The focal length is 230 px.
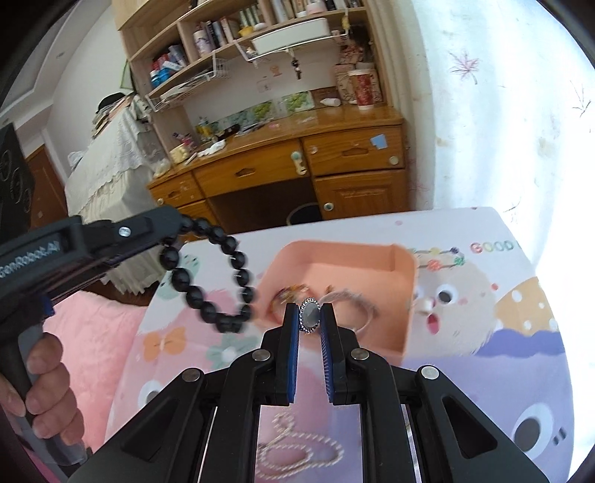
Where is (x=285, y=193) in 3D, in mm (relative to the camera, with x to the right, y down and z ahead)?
(-125, -358, 1290)

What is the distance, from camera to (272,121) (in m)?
1.02

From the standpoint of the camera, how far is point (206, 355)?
10.72 inches

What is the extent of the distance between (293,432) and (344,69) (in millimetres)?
1249

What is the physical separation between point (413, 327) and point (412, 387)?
189 millimetres

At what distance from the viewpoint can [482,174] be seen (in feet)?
1.07

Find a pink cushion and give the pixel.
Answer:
[93,327]

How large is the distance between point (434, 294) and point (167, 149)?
4.693 ft

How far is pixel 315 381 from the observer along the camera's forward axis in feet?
0.72

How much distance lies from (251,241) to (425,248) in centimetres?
30.2

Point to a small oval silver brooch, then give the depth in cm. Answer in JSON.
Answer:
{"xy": [309, 316], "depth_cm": 12.9}

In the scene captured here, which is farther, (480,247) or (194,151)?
(194,151)

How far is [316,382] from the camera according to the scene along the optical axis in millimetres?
217

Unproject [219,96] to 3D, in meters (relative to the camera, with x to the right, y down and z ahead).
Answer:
(-0.529, -0.960, 1.065)

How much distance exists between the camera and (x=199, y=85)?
0.79 metres

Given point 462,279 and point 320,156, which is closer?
point 462,279

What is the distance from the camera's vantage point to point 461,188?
37.1cm

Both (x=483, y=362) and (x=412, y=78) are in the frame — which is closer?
(x=483, y=362)

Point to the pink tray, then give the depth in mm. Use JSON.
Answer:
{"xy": [387, 297], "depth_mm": 266}

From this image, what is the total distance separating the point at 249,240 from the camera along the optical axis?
43.1 centimetres
